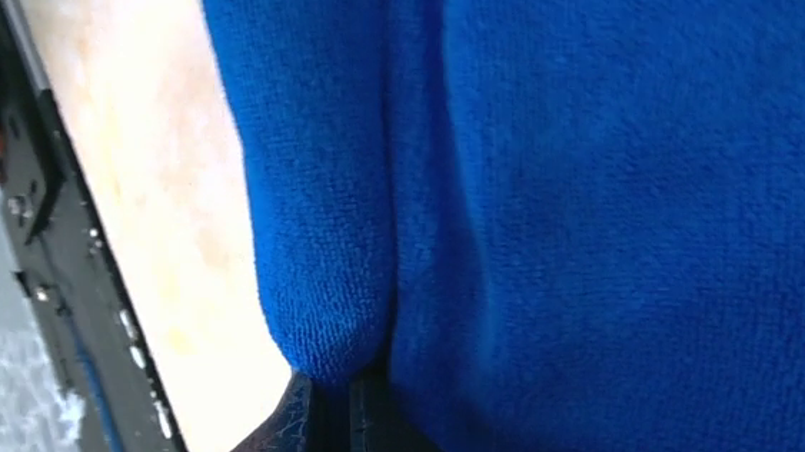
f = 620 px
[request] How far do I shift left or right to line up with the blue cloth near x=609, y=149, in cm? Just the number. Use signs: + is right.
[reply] 4.5
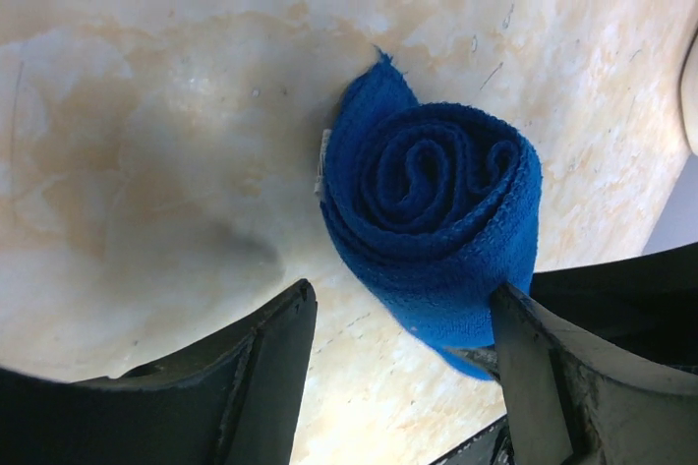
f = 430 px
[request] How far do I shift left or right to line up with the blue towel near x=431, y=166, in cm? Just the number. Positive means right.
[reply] 0.9
